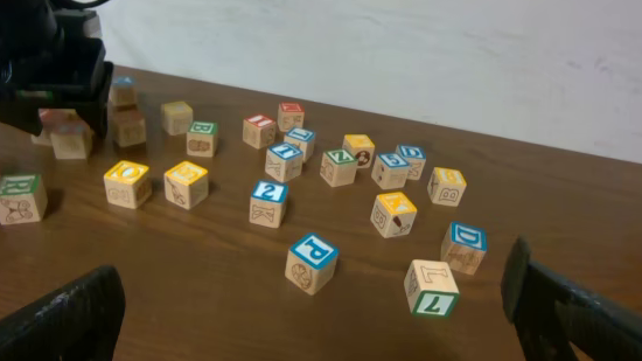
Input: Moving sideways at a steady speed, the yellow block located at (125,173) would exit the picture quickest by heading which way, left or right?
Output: left
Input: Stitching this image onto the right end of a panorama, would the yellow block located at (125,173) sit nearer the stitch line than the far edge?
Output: yes
